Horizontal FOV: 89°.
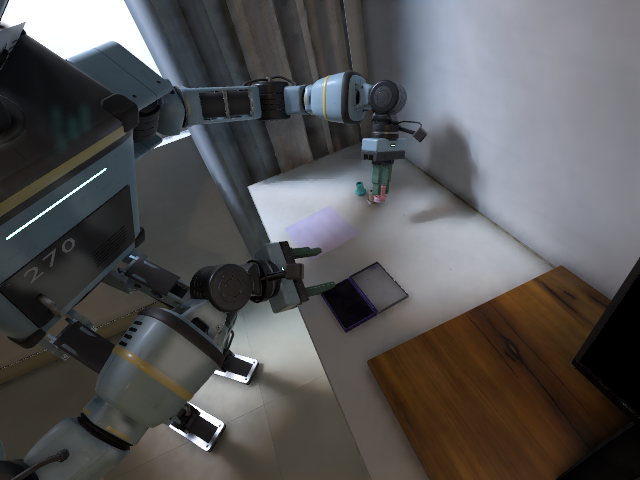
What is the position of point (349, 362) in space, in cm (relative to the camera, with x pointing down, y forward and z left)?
(22.6, 60.5, -5.4)

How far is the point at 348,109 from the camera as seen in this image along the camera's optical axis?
0.747 metres

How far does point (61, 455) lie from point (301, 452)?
837 mm

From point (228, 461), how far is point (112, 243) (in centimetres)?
77.3

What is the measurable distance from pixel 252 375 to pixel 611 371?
3.474 feet

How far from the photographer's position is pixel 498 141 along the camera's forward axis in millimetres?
662

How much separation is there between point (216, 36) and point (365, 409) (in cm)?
95.8

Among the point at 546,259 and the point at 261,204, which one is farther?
the point at 261,204

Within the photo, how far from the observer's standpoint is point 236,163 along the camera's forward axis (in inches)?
45.96

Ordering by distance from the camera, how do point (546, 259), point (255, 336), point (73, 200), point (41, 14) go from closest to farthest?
point (73, 200)
point (546, 259)
point (41, 14)
point (255, 336)

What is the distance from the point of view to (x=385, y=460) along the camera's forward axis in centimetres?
48.5

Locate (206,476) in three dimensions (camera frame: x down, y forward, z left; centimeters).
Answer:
(73.1, 101.6, 35.1)

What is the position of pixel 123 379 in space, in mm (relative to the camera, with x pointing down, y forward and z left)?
(151, 355, 212)

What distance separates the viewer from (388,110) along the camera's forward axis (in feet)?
2.352

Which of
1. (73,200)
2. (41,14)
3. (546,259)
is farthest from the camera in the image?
(41,14)

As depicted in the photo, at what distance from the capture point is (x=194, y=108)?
71.8 centimetres

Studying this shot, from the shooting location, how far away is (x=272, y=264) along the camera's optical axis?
52.8 cm

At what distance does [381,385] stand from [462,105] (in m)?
0.599

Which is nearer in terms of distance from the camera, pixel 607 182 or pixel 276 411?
pixel 607 182

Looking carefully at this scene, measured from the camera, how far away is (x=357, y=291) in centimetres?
70.6

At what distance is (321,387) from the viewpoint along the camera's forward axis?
44.80 inches

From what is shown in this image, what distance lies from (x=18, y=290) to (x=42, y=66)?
0.353 meters

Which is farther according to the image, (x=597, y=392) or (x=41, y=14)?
(x=41, y=14)
